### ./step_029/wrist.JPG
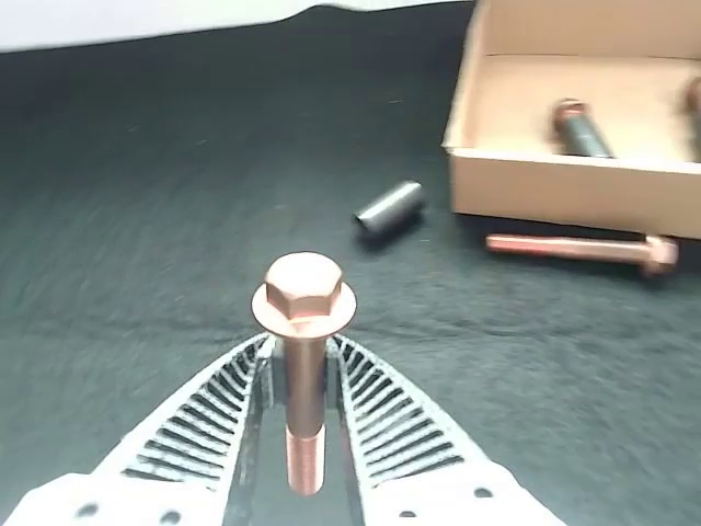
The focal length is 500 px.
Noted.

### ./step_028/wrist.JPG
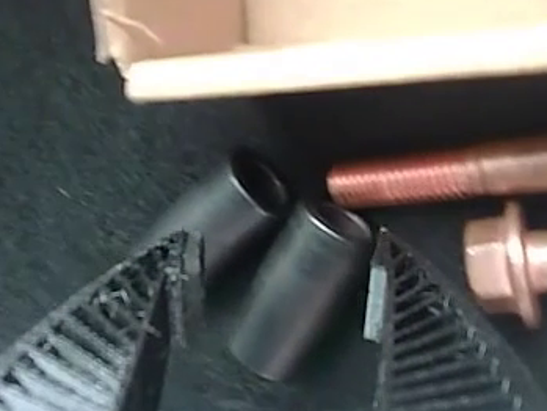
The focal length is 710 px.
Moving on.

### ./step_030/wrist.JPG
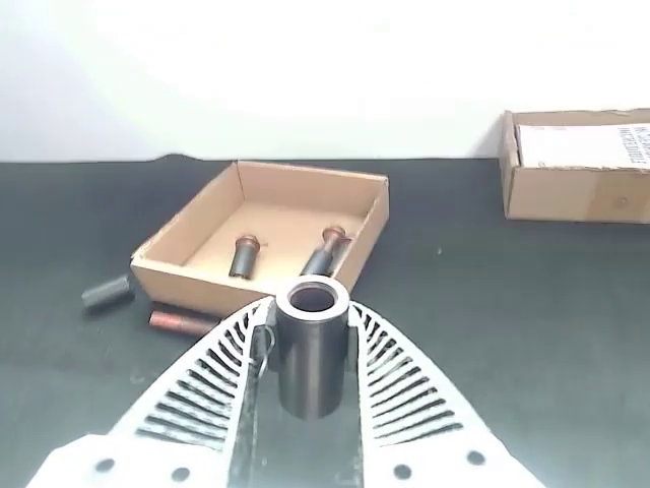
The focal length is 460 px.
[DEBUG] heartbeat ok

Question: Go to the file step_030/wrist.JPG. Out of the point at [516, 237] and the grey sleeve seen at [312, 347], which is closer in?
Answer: The grey sleeve seen at [312, 347] is in front.

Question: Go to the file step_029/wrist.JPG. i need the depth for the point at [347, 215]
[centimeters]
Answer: Around 30.9 cm.

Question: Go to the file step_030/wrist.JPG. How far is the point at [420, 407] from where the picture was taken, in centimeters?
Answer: I'd estimate 9.2 cm.

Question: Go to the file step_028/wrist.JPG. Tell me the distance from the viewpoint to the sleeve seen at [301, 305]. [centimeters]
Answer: The depth is 15.2 cm.

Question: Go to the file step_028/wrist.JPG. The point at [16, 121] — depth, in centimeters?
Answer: The point at [16, 121] sits about 18.7 cm away.

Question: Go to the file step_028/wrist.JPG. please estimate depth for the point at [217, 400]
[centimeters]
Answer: Its depth is about 17.8 cm.

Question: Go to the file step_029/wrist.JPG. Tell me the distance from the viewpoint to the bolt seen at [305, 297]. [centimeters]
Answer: I'd estimate 10.4 cm.

